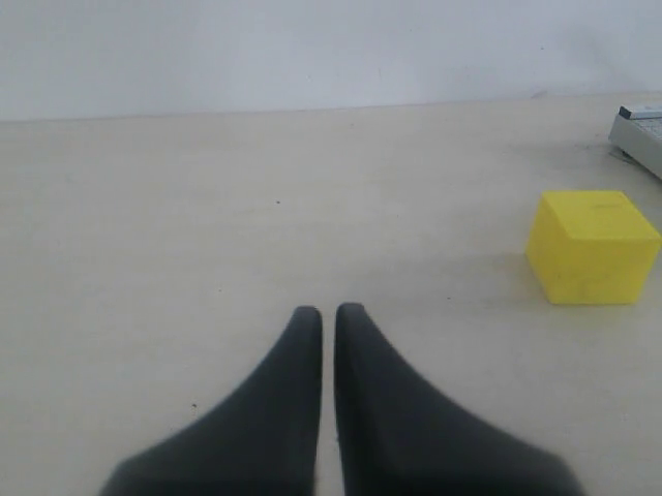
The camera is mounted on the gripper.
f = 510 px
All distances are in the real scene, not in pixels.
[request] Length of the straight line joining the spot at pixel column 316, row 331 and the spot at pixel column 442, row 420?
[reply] 1.4 inches.
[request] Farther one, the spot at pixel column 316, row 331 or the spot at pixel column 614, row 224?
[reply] The spot at pixel column 614, row 224.
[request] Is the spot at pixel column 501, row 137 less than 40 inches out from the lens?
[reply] Yes.
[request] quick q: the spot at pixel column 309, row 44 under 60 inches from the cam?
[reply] Yes.
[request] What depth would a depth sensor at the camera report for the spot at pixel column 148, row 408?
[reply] 11.9 inches.
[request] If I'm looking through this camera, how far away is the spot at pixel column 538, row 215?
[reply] 15.4 inches.
